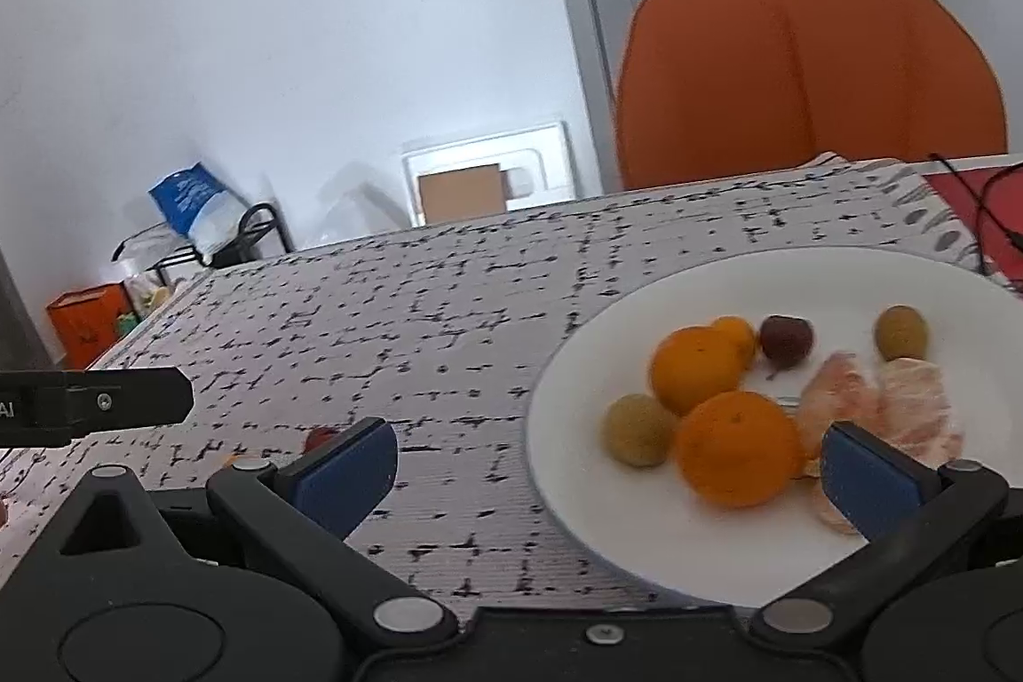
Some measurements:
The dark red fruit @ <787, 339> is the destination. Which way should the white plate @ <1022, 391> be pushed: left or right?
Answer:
Left
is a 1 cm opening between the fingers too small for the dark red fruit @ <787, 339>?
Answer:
Yep
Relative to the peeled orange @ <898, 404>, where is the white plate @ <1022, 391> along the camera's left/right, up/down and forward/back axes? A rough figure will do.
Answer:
Right: 4 cm; up: 1 cm; back: 2 cm
